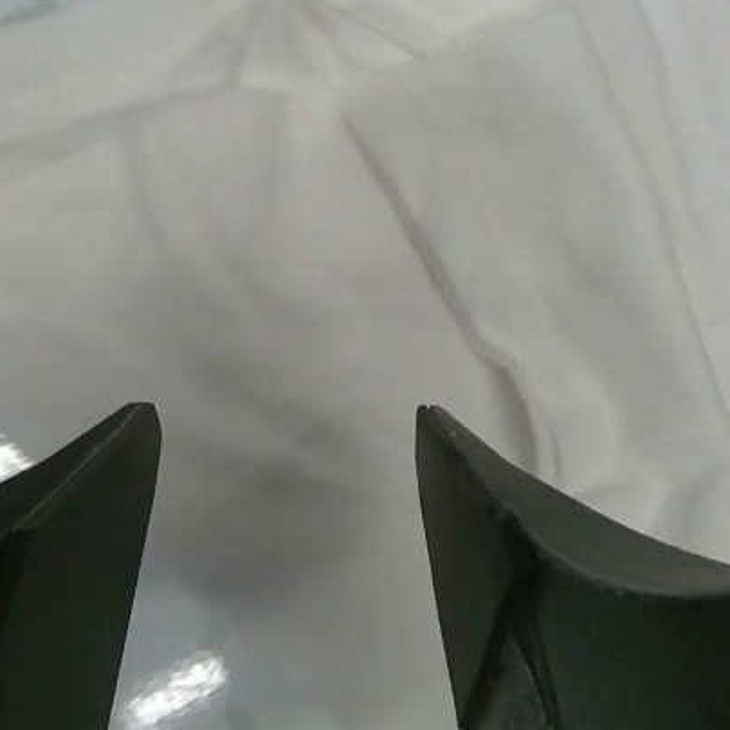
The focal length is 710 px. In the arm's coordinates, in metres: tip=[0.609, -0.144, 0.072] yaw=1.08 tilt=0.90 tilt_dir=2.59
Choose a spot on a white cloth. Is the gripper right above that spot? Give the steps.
White cloth: at (422, 134)
Going straight down, the gripper lands at: (278, 402)
Error right in the picture ≈ 0.040 m
Error up in the picture ≈ 0.074 m
Picture right, in the arm's axes = (cos(yaw), sin(yaw)) = (cos(1.08), sin(1.08)) = (0.471, 0.882)
Picture up, in the arm's axes = (-sin(yaw), cos(yaw)) = (-0.882, 0.471)
Move = error right × picture right + error up × picture up = 0.040 × (0.471, 0.882) + 0.074 × (-0.882, 0.471) = (-0.046, 0.070) m
Target = tip + move = (0.609, -0.144) + (-0.046, 0.070) = (0.563, -0.074) m
Distance to move = √((-0.046)² + 0.070²) = 0.084 m
Lined up (within 0.02 m)? 0.084 ≥ 0.02, so no
